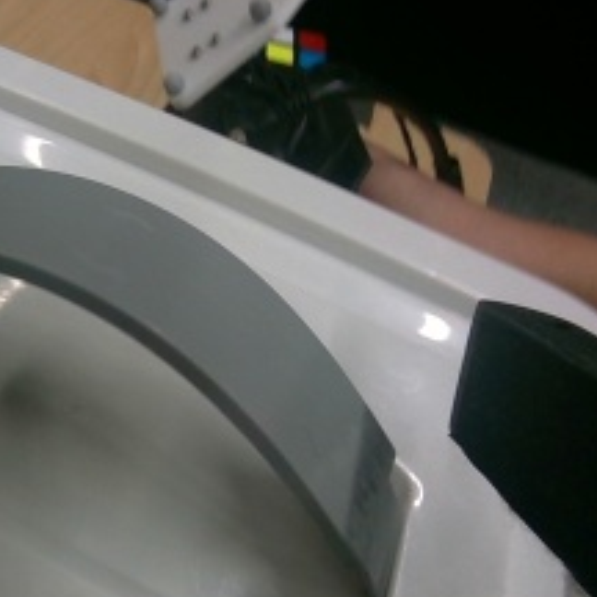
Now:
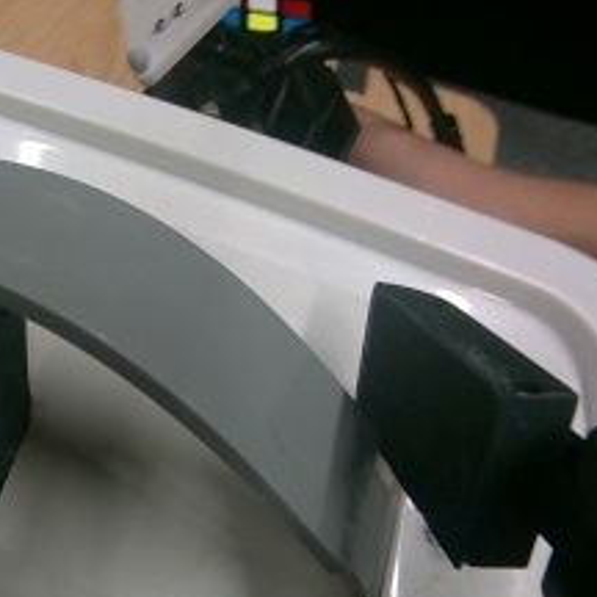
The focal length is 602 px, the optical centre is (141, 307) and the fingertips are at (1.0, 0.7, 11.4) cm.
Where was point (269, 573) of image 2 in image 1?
[279, 563]
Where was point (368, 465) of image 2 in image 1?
[381, 472]
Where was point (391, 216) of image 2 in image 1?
[405, 249]
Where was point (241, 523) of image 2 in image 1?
[261, 519]
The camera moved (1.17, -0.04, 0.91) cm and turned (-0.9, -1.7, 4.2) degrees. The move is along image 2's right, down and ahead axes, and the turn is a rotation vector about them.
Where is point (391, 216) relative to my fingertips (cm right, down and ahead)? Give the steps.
Same point in image 1: (405, 249)
Lens distortion: small
Corrected for the turn = (405, 249) rotated by (0.9, 1.7, -4.2) degrees = (422, 218)
Disparity in x = 422 - 391 = 31 px
Pixels from centre = 422 - 141 = 281 px
Depth = (focal length * move right - pixels from centre * move ahead) / disparity = (602 * 1.17 - 281 * 0.91) / 31 = (704.34 - 255.71) / 31 = 448.63 / 31 = 14.5 cm
Right of the camera = (x - centre x) * depth / focal length = (391 - 141) * 14.5 / 602 = 6.0 cm
Down from the camera = (y - centre y) * depth / focal length = (216 - 307) * 14.5 / 602 = -2.2 cm
Offset = (right, down, depth) - fingertips = (6.0, -2.2, 14.5) - (1.0, 0.7, 11.4) = (5.0, -2.9, 3.1) cm
Would the fingertips close on that exact spot? no
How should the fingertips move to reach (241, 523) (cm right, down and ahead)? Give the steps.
Same point in image 1: (261, 519)
Lens distortion: small
Corrected for the turn = (261, 519) rotated by (0.9, 1.7, -4.2) degrees = (294, 500)
Disparity in x = 294 - 241 = 53 px
Pixels from centre = 294 - 141 = 153 px
Depth = (focal length * move right - pixels from centre * move ahead) / disparity = (602 * 1.17 - 153 * 0.91) / 53 = (704.34 - 139.23) / 53 = 565.11 / 53 = 10.7 cm
Right of the camera = (x - centre x) * depth / focal length = (241 - 141) * 10.7 / 602 = 1.8 cm
Down from the camera = (y - centre y) * depth / focal length = (523 - 307) * 10.7 / 602 = 3.8 cm
Offset = (right, down, depth) - fingertips = (1.8, 3.8, 10.7) - (1.0, 0.7, 11.4) = (0.8, 3.1, -0.7) cm
Would the fingertips close on that exact spot? no
